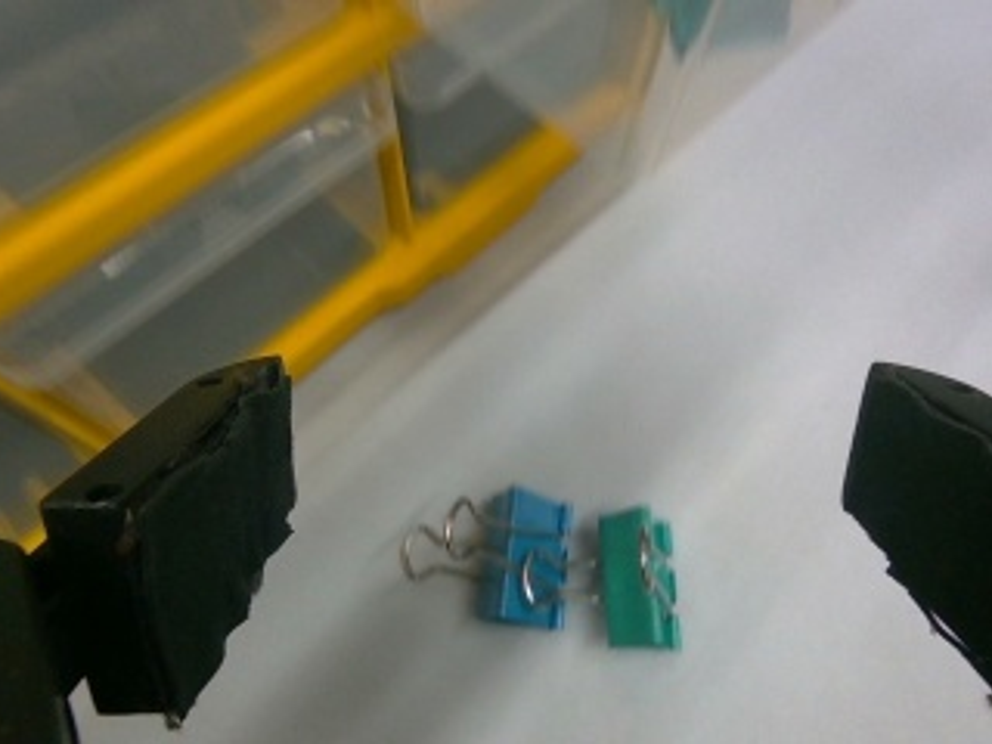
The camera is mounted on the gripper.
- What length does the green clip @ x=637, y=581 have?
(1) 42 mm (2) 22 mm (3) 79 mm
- (1) 42 mm
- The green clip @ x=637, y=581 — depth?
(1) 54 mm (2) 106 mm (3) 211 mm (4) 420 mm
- (3) 211 mm
